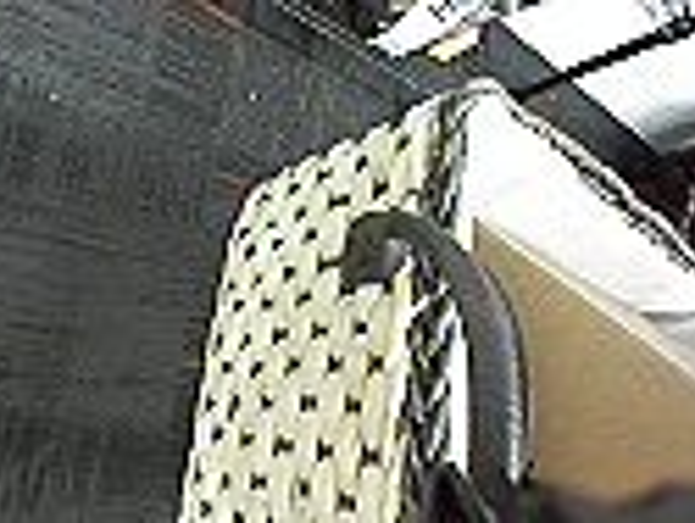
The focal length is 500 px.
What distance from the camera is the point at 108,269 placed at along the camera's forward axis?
759 mm

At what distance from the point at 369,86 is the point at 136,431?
0.837m

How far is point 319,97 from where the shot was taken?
1.046 meters

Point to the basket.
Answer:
(308,369)

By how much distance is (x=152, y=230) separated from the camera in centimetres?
80.1

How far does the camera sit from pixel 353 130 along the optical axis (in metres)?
1.089

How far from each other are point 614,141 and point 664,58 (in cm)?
37.6

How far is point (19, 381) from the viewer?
2.190ft

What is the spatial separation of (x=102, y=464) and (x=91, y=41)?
621mm

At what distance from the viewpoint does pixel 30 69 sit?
724mm

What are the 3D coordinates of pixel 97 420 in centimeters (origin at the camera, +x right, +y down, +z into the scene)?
(-35.2, 22.4, 71.7)

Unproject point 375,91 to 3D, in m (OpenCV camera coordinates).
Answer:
(0.065, -0.386, 1.143)

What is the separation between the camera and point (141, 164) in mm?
802

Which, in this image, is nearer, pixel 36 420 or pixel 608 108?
pixel 36 420

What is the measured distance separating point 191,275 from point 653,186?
1.818 m

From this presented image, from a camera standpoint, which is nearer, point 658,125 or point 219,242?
point 219,242

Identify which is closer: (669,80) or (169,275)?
(169,275)

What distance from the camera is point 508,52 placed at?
54.40 inches
